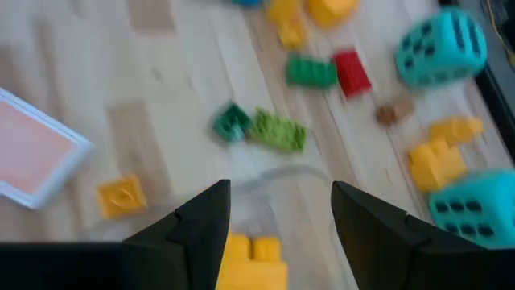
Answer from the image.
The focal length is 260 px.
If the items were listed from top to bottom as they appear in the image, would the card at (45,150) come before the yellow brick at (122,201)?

yes

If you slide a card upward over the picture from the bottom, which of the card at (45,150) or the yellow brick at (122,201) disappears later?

the card

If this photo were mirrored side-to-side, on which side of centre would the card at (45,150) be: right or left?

right

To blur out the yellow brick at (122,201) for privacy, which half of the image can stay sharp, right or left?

right

